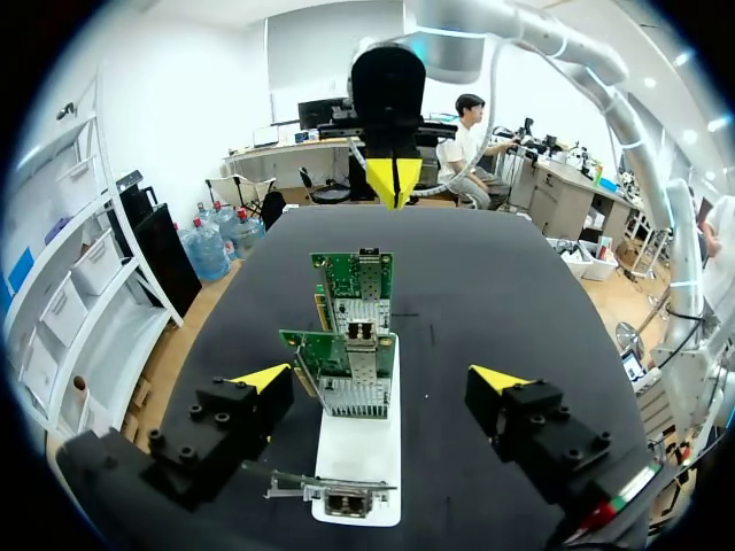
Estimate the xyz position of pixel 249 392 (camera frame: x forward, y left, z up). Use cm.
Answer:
(6.4, 4.2, -3.6)

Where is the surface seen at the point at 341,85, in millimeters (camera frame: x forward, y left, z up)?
(2095, 428, 2257)

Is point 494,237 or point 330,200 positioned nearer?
point 494,237

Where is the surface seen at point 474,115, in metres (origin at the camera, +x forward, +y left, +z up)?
(1.324, -0.684, 1.177)

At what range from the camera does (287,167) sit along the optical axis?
268.4 centimetres

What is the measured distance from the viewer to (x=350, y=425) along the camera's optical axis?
0.207 meters

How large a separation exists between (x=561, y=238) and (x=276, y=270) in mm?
2097

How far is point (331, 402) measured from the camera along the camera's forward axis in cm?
18.1

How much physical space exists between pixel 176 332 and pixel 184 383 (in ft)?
4.673

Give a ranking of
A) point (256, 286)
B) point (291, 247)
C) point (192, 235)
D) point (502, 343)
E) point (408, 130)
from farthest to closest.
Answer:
point (192, 235) → point (291, 247) → point (256, 286) → point (502, 343) → point (408, 130)

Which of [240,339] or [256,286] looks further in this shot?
[256,286]

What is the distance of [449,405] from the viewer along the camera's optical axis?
9.01 inches

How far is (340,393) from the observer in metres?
0.166

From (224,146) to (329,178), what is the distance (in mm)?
1362

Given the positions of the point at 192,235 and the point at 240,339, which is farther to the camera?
the point at 192,235

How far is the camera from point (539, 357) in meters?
0.264

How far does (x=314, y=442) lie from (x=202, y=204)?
2.182 meters

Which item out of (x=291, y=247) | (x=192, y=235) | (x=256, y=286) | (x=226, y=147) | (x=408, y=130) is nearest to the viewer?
(x=408, y=130)

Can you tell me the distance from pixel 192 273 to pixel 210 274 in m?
0.160

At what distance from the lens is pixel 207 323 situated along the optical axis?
0.309 m

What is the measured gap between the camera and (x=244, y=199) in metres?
1.728

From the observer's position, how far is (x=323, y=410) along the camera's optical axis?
0.221 m

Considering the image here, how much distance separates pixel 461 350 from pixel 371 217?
382mm
